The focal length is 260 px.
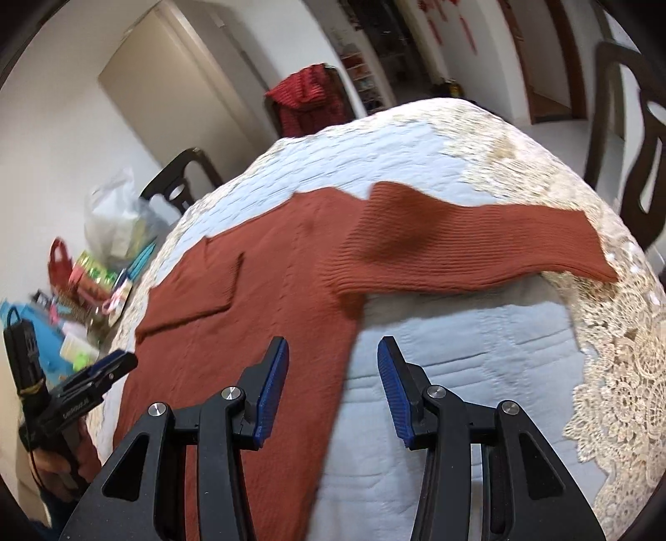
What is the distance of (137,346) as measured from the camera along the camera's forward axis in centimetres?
29.4

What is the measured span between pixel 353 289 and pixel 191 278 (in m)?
0.27

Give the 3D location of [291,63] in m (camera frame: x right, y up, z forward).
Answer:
(-0.272, 1.535, 1.313)

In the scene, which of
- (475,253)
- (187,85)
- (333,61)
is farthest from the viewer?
(333,61)

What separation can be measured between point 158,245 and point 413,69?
3.67 metres

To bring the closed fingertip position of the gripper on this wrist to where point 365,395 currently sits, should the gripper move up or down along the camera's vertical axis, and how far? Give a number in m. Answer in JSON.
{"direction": "down", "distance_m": 0.031}

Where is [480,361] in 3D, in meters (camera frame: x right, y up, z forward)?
(0.083, -0.044, 0.118)

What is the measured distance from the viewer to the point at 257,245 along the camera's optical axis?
29.4 centimetres

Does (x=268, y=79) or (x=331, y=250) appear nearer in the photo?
(x=331, y=250)

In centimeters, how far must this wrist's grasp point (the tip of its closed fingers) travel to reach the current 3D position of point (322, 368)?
3.3

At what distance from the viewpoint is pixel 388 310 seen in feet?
0.55

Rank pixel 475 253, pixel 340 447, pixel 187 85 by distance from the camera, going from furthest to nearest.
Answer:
pixel 187 85
pixel 475 253
pixel 340 447

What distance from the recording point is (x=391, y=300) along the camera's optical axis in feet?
0.56

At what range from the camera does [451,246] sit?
6.40 inches

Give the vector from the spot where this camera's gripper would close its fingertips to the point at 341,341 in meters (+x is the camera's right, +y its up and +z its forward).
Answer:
(0.006, -0.003, 0.033)

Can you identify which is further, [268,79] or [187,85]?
[268,79]

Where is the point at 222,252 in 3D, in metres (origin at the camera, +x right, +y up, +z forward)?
(-0.153, 0.039, 0.337)

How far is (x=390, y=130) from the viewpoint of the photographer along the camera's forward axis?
0.36m

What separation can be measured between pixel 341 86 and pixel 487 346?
1.04m

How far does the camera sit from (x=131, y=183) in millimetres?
727

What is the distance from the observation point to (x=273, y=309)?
207mm

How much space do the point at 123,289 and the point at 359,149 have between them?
68.9cm

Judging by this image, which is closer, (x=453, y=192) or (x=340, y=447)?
(x=340, y=447)

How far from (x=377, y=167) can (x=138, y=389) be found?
41.3cm

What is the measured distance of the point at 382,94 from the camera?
2402mm

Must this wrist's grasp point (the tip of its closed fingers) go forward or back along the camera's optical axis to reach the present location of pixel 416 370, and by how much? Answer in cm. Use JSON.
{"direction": "back", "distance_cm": 3.9}

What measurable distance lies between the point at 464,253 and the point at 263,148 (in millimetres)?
1140
